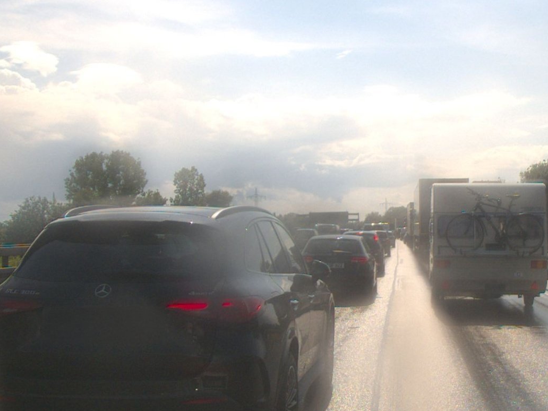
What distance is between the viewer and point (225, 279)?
4743 millimetres

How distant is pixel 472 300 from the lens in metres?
15.5

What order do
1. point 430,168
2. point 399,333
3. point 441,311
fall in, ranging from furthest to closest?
1. point 430,168
2. point 441,311
3. point 399,333

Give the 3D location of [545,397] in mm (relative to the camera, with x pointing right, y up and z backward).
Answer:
(2490, -1682, -7650)

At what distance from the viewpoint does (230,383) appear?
4.56 meters

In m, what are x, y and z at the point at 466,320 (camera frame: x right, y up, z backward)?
(3.57, -2.05, -15.69)

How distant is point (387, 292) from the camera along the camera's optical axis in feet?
68.7

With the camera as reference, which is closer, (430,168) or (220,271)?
(220,271)

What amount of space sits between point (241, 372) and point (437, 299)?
38.2 ft

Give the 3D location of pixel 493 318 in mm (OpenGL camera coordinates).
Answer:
(3965, -1943, -15193)

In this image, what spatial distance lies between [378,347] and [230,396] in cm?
664

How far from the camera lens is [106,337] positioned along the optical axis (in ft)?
15.3

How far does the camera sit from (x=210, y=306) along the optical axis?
15.3 ft

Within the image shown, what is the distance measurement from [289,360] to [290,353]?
0.13 feet

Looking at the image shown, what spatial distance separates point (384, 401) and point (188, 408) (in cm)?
329

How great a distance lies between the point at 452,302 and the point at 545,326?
2.68 metres

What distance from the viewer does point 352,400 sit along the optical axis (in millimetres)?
7633

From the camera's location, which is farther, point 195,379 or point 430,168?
point 430,168

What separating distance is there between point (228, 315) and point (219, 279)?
0.22 meters

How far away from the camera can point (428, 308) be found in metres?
16.4

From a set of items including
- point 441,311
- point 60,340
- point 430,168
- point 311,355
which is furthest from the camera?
point 430,168

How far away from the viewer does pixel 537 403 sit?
24.0ft

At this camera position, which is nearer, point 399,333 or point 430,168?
point 399,333
